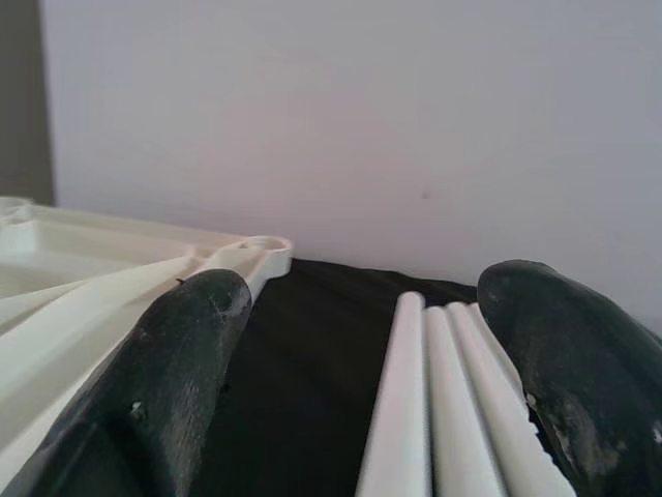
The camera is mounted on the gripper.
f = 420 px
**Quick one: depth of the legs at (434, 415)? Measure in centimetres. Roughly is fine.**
29

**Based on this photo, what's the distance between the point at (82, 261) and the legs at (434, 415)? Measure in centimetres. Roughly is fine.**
40

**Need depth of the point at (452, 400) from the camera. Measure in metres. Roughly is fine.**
0.31

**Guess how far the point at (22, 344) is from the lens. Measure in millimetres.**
282

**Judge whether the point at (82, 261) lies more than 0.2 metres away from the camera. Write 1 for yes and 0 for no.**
1

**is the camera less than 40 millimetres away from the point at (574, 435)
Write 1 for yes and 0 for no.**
0

